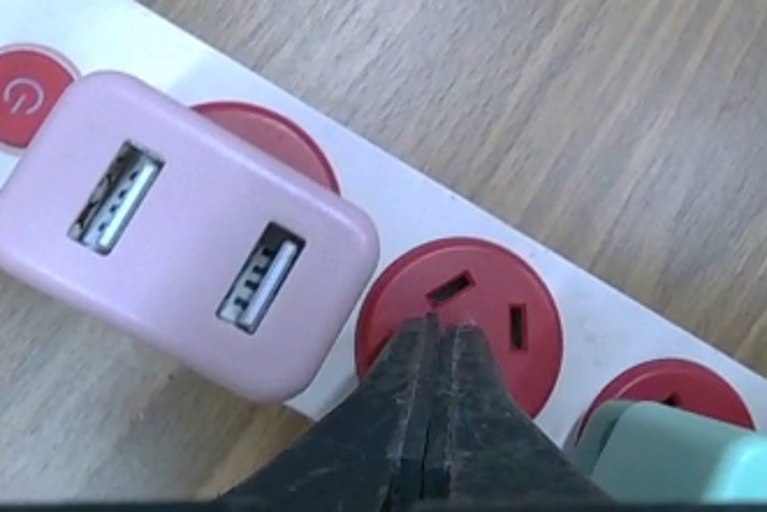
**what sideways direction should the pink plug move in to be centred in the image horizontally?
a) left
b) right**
b

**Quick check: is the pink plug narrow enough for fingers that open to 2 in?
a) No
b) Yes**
b

